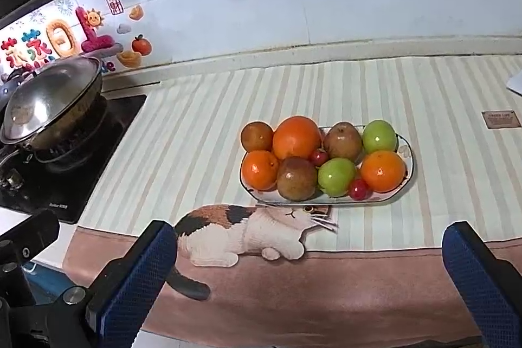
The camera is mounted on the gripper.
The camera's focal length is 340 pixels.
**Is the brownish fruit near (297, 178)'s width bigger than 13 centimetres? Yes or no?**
No.

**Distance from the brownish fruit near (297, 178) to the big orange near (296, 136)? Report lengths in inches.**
~2.9 inches.

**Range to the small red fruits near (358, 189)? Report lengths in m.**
~0.460 metres.

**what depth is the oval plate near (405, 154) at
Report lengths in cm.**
~51.2 centimetres.

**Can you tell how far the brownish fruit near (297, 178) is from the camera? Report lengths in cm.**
~45.9 centimetres.

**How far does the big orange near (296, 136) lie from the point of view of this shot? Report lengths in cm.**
~50.7 centimetres.

